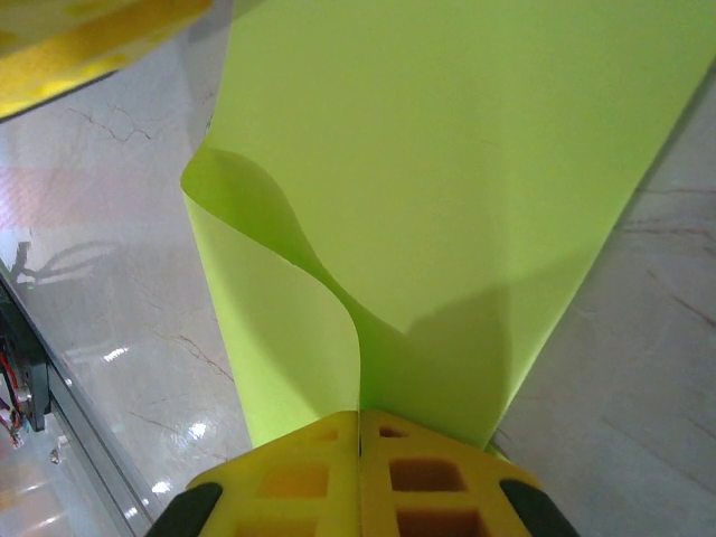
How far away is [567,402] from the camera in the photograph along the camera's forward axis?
0.065m

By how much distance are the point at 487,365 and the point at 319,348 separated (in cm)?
3.9

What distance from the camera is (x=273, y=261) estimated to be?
103 millimetres

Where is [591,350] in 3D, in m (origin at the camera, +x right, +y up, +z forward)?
(0.034, -0.011, 0.062)

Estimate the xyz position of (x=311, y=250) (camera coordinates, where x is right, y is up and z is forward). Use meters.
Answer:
(-0.009, 0.004, 0.094)

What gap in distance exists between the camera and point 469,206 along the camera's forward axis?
68 mm

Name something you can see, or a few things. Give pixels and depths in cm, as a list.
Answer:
- paper (448, 168): 7.0 cm

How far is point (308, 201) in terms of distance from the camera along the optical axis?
3.65 inches

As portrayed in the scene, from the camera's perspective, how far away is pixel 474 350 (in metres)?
0.072

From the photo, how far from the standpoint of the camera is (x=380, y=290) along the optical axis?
3.27 inches

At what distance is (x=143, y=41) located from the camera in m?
0.078

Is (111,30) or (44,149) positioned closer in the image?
(111,30)

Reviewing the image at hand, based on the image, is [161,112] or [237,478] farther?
[161,112]

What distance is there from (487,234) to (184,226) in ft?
0.325

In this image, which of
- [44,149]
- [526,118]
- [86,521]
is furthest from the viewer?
[86,521]

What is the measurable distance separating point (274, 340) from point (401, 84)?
2.53 inches

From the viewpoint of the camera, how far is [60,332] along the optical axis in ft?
0.834
